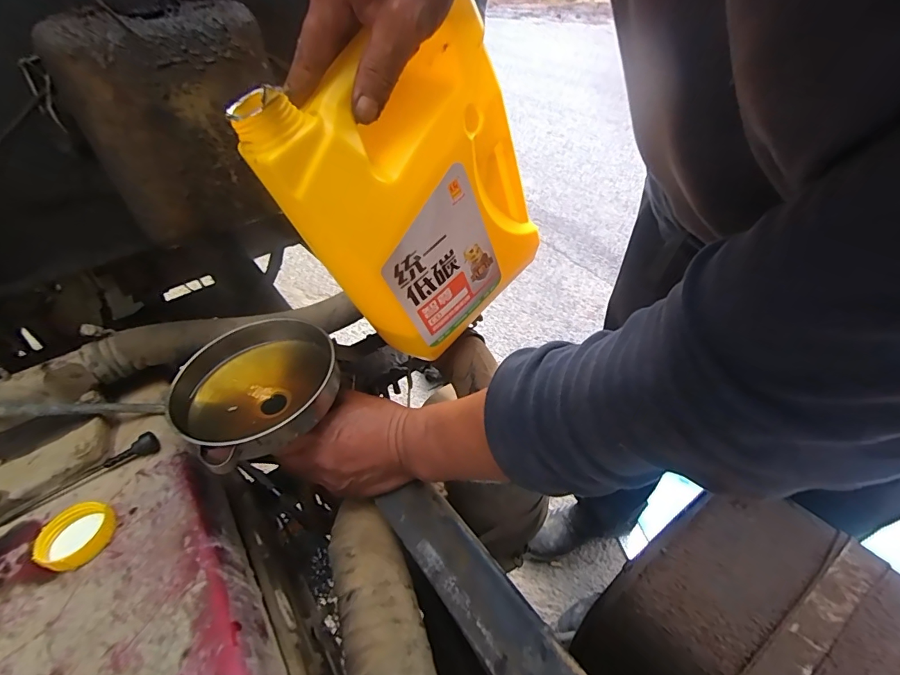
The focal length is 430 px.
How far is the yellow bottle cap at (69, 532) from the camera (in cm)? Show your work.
Endpoints: (40, 566), (110, 506)
Actual size ≈ 7.0 cm
Apparent size = √((110 − 40)² + (566 − 506)²) = 92 px
Depth = focal length × actual size / apparent size = 430 × 7.0 / 92 = 32.7 cm
